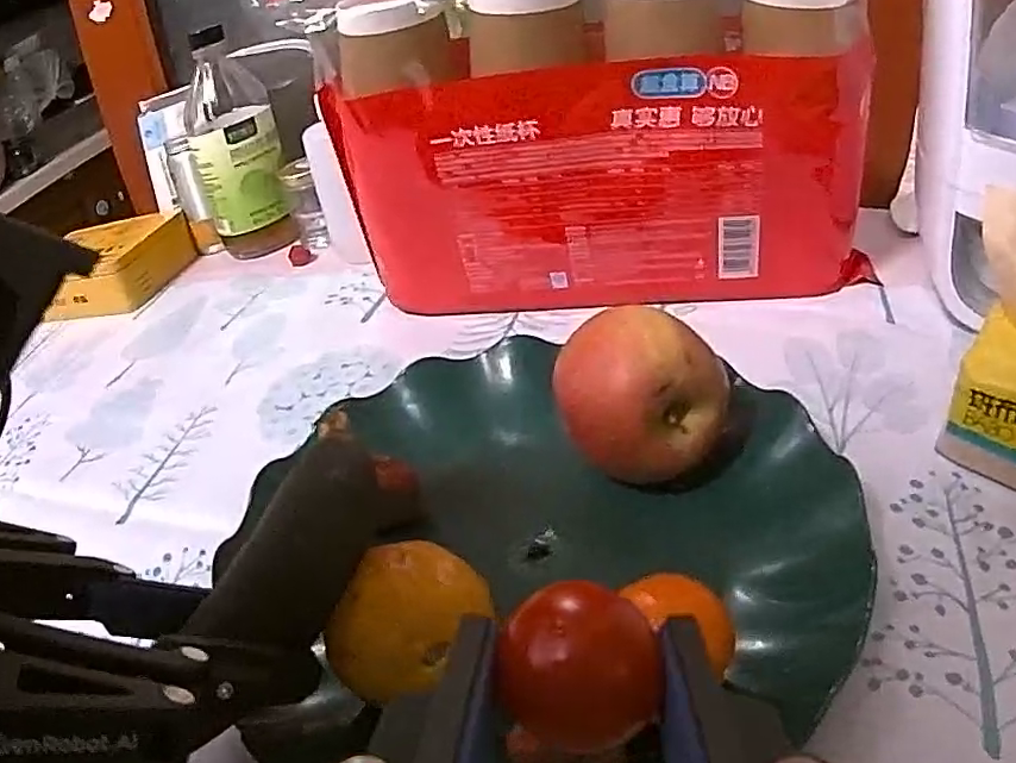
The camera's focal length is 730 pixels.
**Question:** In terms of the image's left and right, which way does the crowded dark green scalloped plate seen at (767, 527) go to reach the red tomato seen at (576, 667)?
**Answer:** Left

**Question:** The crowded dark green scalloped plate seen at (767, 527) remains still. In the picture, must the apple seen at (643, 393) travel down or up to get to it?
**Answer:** Down

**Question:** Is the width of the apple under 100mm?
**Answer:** Yes

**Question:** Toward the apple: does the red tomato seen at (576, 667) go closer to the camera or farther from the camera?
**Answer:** Farther

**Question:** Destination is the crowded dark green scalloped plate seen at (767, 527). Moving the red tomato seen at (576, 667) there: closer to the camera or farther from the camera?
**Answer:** Farther

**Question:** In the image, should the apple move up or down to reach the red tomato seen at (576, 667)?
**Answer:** Down

